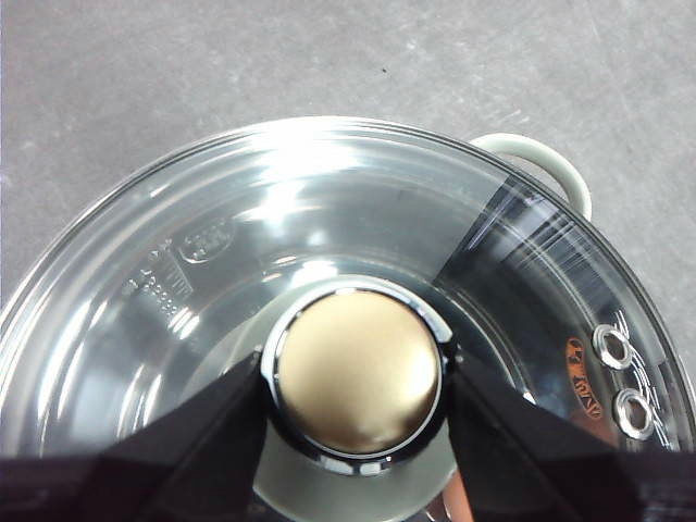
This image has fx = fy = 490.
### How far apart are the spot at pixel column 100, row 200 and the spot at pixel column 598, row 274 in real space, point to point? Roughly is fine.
A straight line from the spot at pixel column 100, row 200 to the spot at pixel column 598, row 274 would be 0.19 meters long.

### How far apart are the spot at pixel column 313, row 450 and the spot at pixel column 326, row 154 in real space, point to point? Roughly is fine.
A straight line from the spot at pixel column 313, row 450 to the spot at pixel column 326, row 154 would be 0.13 meters long.

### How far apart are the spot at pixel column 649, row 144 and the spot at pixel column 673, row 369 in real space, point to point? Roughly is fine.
A straight line from the spot at pixel column 649, row 144 to the spot at pixel column 673, row 369 would be 0.29 meters long.

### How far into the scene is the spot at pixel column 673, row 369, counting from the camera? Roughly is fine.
From the lens, the spot at pixel column 673, row 369 is about 0.18 meters away.

